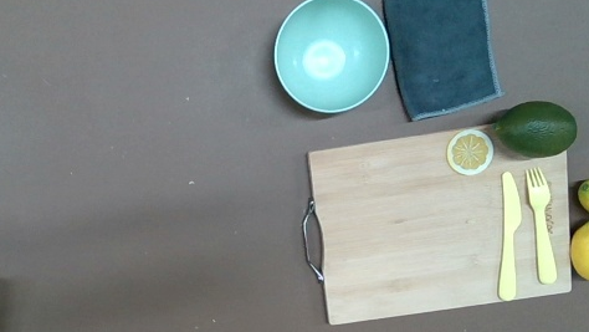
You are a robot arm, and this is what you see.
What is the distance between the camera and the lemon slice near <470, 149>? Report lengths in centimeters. Around 61.1 cm.
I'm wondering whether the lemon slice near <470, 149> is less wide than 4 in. yes
